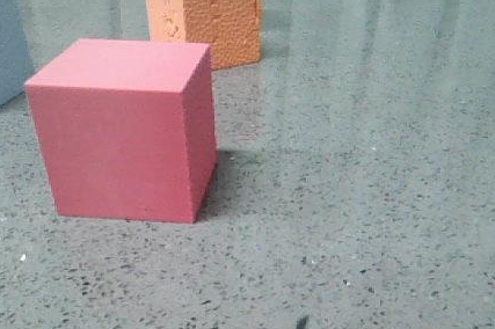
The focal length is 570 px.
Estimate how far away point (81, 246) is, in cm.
23.7
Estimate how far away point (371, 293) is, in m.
0.213
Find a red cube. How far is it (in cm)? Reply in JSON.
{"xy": [121, 108], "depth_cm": 22.2}
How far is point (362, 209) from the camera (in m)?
0.261
